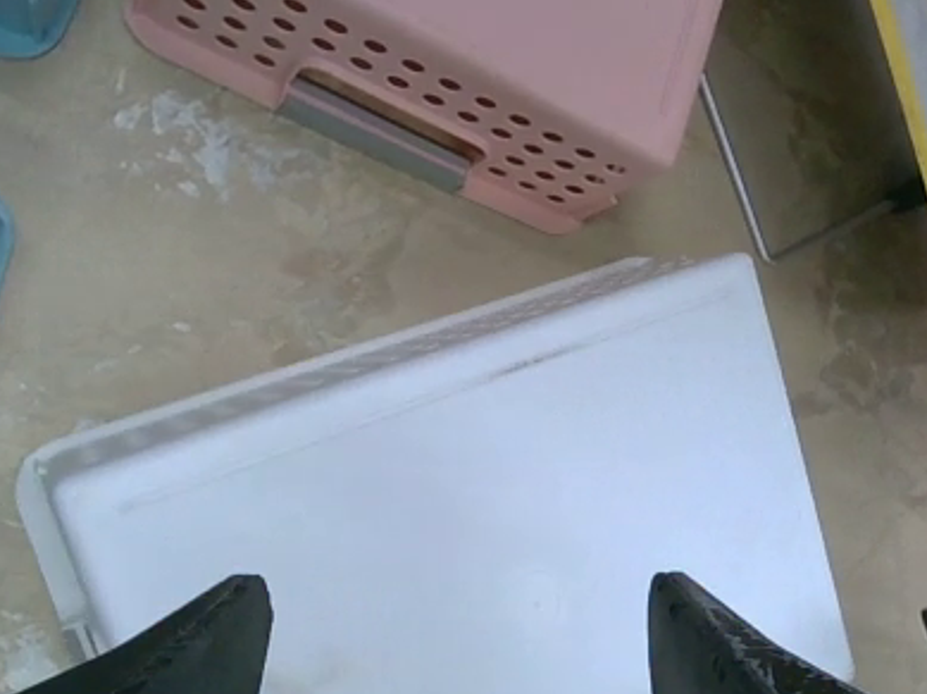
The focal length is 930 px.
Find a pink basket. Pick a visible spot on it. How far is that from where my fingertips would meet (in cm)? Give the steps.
Where the fingertips would meet: pixel (456, 593), depth ≈ 14.8 cm
Pink basket: pixel (499, 22), depth ≈ 31.4 cm
Ahead = object depth - fingertip depth = 31.4 - 14.8 = 16.6 cm
Right of the fingertips ≈ 0.5 cm
Down from the fingertips ≈ -16.6 cm
Straight-line distance = √(ahead² + right² + down²) = √(16.6² + 0.5² + (-16.6)²) = 23.5 cm
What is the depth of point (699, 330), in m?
0.348
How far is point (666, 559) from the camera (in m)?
0.349
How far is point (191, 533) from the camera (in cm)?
27.7
